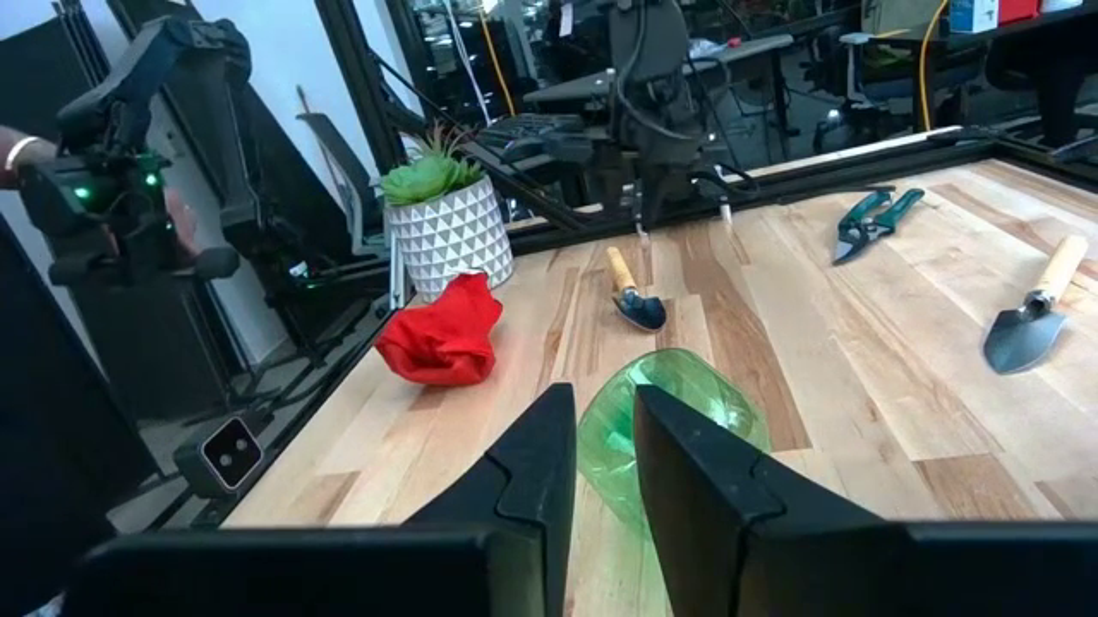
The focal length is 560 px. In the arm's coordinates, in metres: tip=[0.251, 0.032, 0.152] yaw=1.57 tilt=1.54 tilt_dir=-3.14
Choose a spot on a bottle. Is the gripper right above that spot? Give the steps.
Bottle: at (613, 429)
Spot straight below the gripper: below the picture
Error right in the picture ~ -0.011 m
Error up in the picture ~ 0.136 m
Picture right, in the arm's axes = (cos(yaw), sin(yaw)) = (cos(1.57), sin(1.57)) = (0.001, 1.000)
Picture up, in the arm's axes = (-sin(yaw), cos(yaw)) = (-1.000, 0.001)
Move = error right * picture right + error up * picture up = -0.011 * (0.001, 1.000) + 0.136 * (-1.000, 0.001) = (-0.136, -0.011) m
Target = tip + move = (0.251, 0.032) + (-0.136, -0.011) = (0.115, 0.021) m
Distance to move = sqrt((-0.136)**2 + (-0.011)**2) = 0.136 m
Lined up (within 0.02 m)? 0.136 >= 0.02, so no
